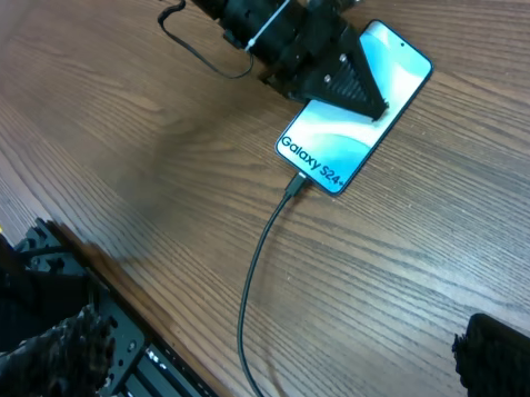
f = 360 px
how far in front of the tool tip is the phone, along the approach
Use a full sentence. In the gripper's forward direction, the gap from the tips to the phone measures 26.0 centimeters.
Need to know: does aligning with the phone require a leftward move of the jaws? Nope.
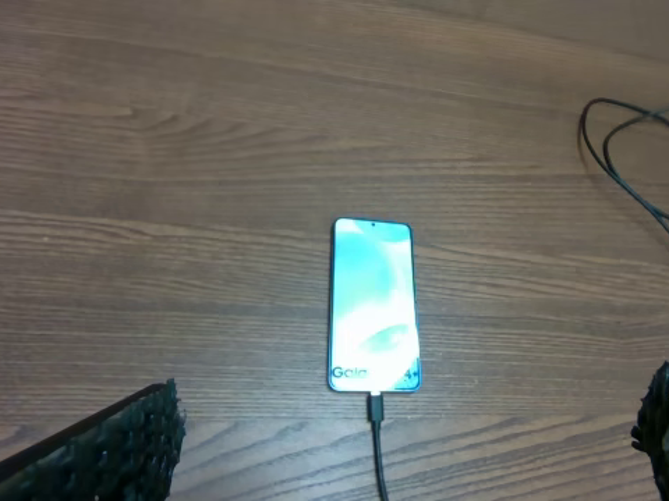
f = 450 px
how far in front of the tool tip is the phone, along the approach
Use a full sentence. In the gripper's forward direction, the gap from the tips to the phone measures 24.5 centimeters.
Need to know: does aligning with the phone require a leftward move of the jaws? Yep.
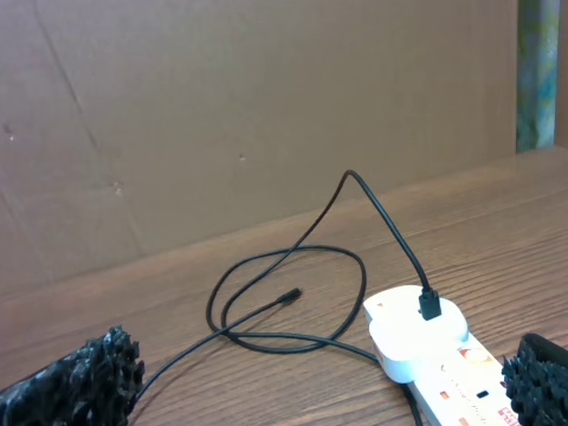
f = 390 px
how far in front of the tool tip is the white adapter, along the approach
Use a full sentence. In the gripper's forward direction, the gap from the tips to the white adapter measures 13.0 centimeters.
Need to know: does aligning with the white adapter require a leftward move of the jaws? Nope.
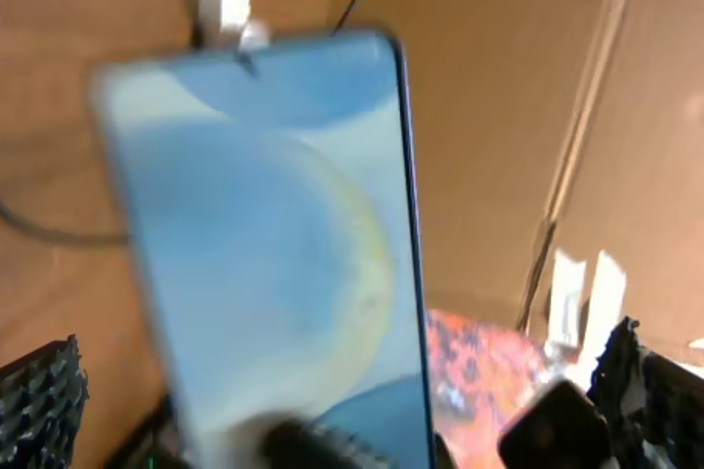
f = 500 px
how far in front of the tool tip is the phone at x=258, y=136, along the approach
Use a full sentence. In the gripper's forward direction, the gap from the tips to the phone at x=258, y=136 measures 5.7 centimeters.
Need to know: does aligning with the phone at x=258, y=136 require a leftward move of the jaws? Yep.
